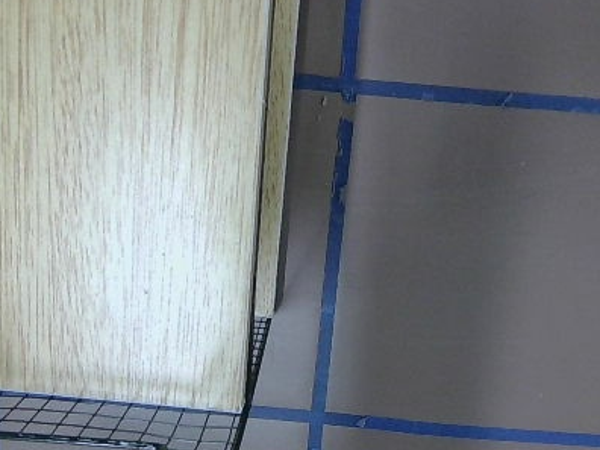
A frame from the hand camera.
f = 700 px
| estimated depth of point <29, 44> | 12.1 in |
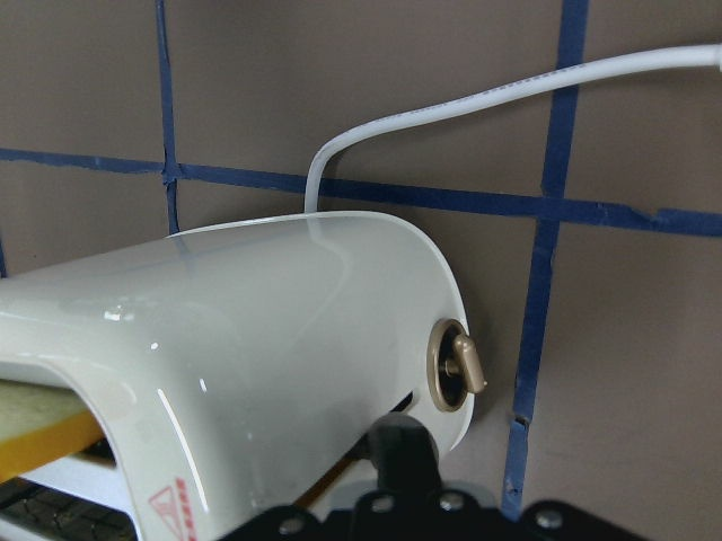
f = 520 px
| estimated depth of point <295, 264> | 7.4 in |
